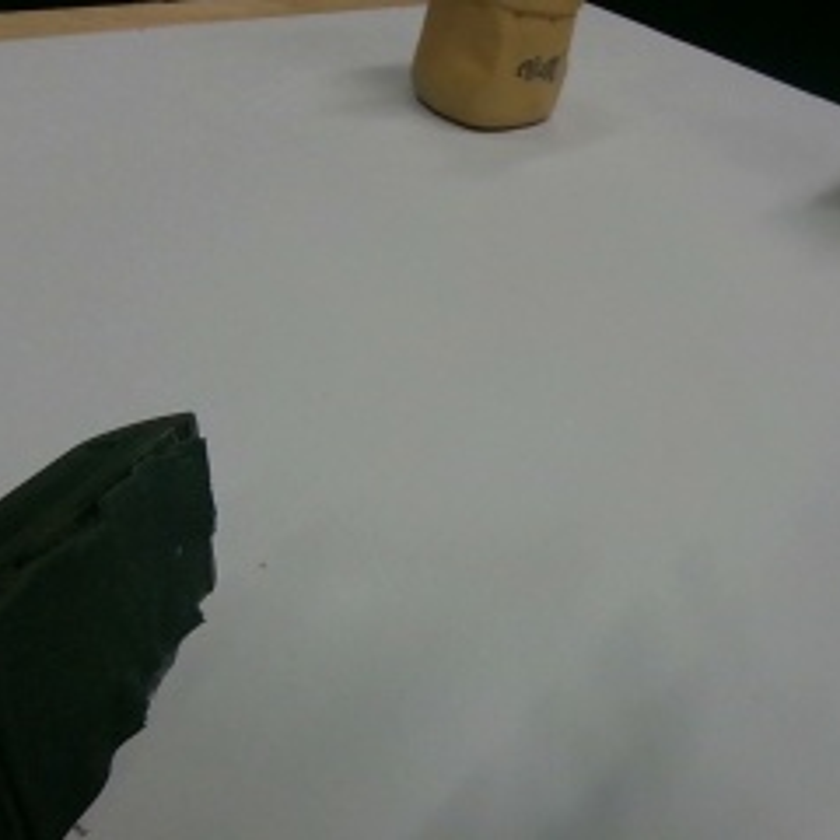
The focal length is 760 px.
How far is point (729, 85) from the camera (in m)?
0.567
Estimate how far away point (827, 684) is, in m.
0.184
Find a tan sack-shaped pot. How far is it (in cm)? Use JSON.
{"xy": [495, 43], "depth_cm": 37.1}
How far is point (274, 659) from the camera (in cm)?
15.9
